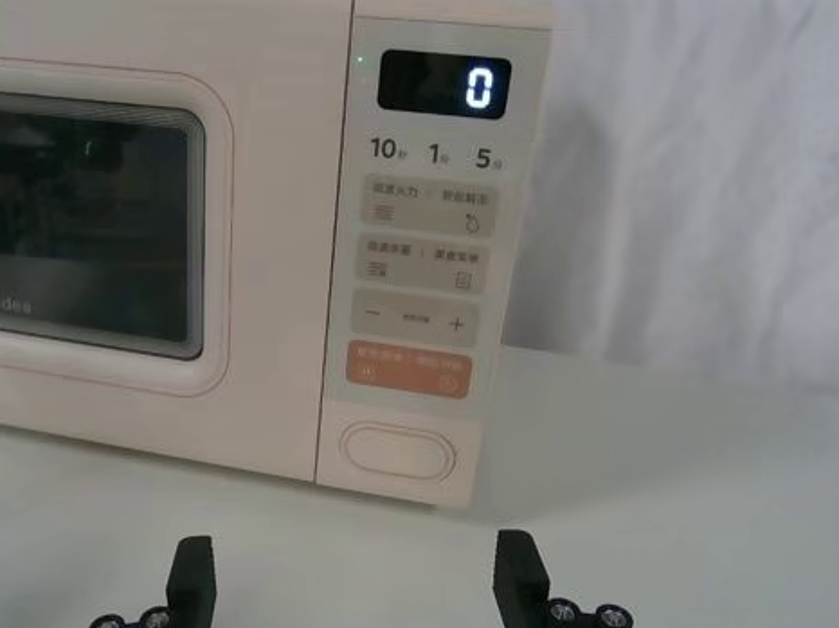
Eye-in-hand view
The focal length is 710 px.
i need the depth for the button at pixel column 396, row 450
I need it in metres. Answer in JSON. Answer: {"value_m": 0.354}
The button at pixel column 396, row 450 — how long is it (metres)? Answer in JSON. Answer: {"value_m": 0.057}
